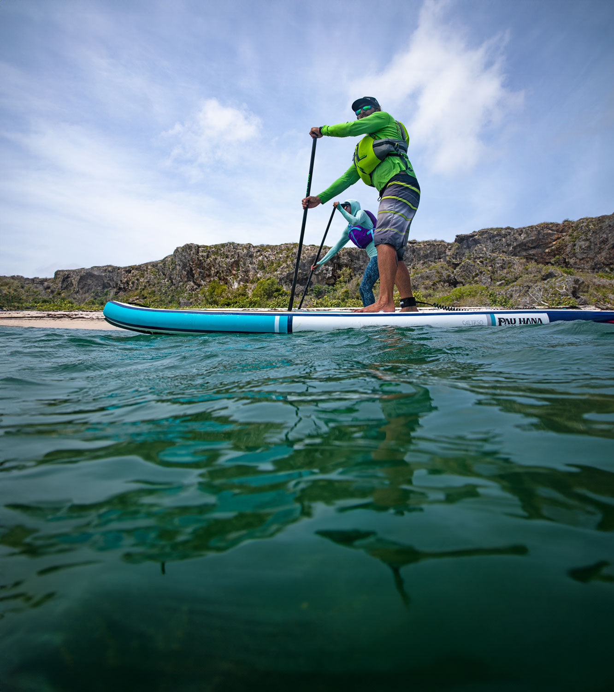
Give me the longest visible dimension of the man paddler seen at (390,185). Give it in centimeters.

roughly 171.9 cm

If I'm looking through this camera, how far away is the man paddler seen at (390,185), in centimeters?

roughly 362.5 cm

